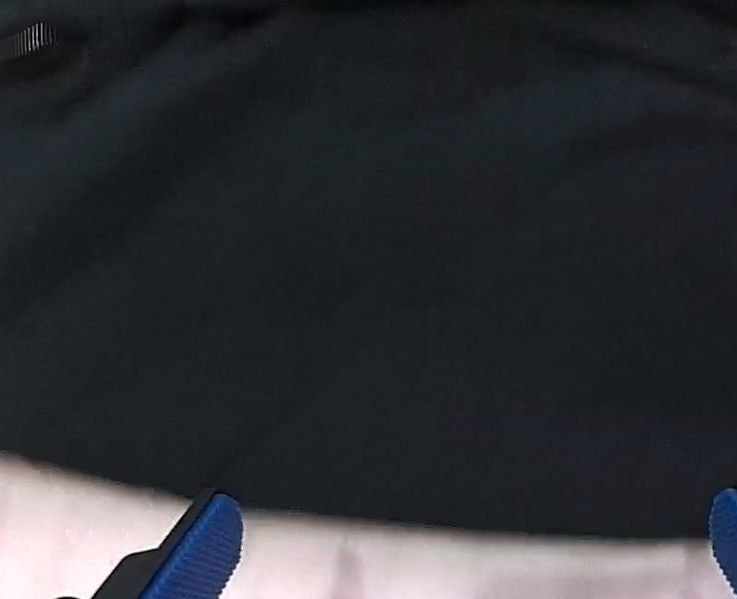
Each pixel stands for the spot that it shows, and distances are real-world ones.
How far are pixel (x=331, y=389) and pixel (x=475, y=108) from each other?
About 4.5 in, straight-line.
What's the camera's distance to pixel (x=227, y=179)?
Approximately 7.8 in.
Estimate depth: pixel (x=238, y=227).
It's about 7.6 in away.
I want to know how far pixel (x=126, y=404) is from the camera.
Close to 6.9 in.
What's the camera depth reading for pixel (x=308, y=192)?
Roughly 7.7 in.
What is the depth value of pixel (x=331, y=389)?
That's 6.7 in.
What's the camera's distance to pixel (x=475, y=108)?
Somewhere near 7.9 in.
